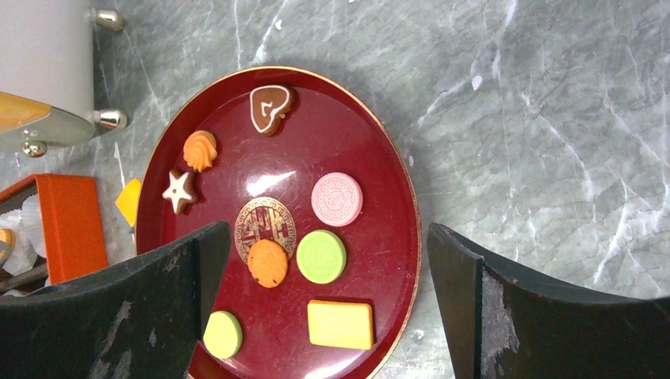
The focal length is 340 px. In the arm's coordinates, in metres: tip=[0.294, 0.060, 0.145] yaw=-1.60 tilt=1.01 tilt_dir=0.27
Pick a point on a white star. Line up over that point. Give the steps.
White star: pixel (175, 193)
Spot straight below the gripper: (406, 223)
Offset right in the picture ≈ -0.241 m
Offset up in the picture ≈ 0.029 m
Picture right, in the arm's axes = (cos(yaw), sin(yaw)) = (cos(-1.60), sin(-1.60)) = (-0.029, -1.000)
Picture up, in the arm's axes = (-sin(yaw), cos(yaw)) = (1.000, -0.029)
Move = offset right × picture right + offset up × picture up = -0.241 × (-0.029, -1.000) + 0.029 × (1.000, -0.029) = (0.036, 0.240) m
Goal = tip + move = (0.294, 0.060) + (0.036, 0.240) = (0.330, 0.300) m
Length of the move = √(0.036² + 0.240²) = 0.243 m
Lined up to begin with (within 0.02 m)? 0.243 ≥ 0.02, so no
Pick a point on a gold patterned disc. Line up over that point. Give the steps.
Gold patterned disc: pixel (264, 223)
Spot straight below the gripper: (406, 223)
Offset right in the picture ≈ -0.135 m
Offset up in the picture ≈ -0.002 m
Picture right, in the arm's axes = (cos(yaw), sin(yaw)) = (cos(-1.60), sin(-1.60)) = (-0.029, -1.000)
Picture up, in the arm's axes = (-sin(yaw), cos(yaw)) = (1.000, -0.029)
Move = offset right × picture right + offset up × picture up = -0.135 × (-0.029, -1.000) + (-0.002) × (1.000, -0.029) = (0.002, 0.135) m
Goal = tip + move = (0.294, 0.060) + (0.002, 0.135) = (0.296, 0.195) m
Length of the move = √(0.002² + 0.135²) = 0.135 m
Lined up to begin with (within 0.02 m)? 0.135 ≥ 0.02, so no
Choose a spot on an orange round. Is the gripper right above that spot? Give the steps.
Orange round: pixel (266, 260)
Spot straight below the gripper: (406, 223)
Offset right in the picture ≈ -0.128 m
Offset up in the picture ≈ -0.035 m
Picture right, in the arm's axes = (cos(yaw), sin(yaw)) = (cos(-1.60), sin(-1.60)) = (-0.029, -1.000)
Picture up, in the arm's axes = (-sin(yaw), cos(yaw)) = (1.000, -0.029)
Move = offset right × picture right + offset up × picture up = -0.128 × (-0.029, -1.000) + (-0.035) × (1.000, -0.029) = (-0.031, 0.129) m
Goal = tip + move = (0.294, 0.060) + (-0.031, 0.129) = (0.263, 0.189) m
Length of the move = √((-0.031)² + 0.129²) = 0.133 m
Lined up (within 0.02 m)? 0.133 ≥ 0.02, so no
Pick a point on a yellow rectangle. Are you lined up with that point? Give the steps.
Yellow rectangle: pixel (338, 320)
Spot straight below the gripper: (406, 223)
Offset right in the picture ≈ -0.056 m
Offset up in the picture ≈ -0.080 m
Picture right, in the arm's axes = (cos(yaw), sin(yaw)) = (cos(-1.60), sin(-1.60)) = (-0.029, -1.000)
Picture up, in the arm's axes = (-sin(yaw), cos(yaw)) = (1.000, -0.029)
Move = offset right × picture right + offset up × picture up = -0.056 × (-0.029, -1.000) + (-0.080) × (1.000, -0.029) = (-0.078, 0.058) m
Goal = tip + move = (0.294, 0.060) + (-0.078, 0.058) = (0.216, 0.118) m
Length of the move = √((-0.078)² + 0.058²) = 0.097 m
Lined up (within 0.02 m)? 0.097 ≥ 0.02, so no
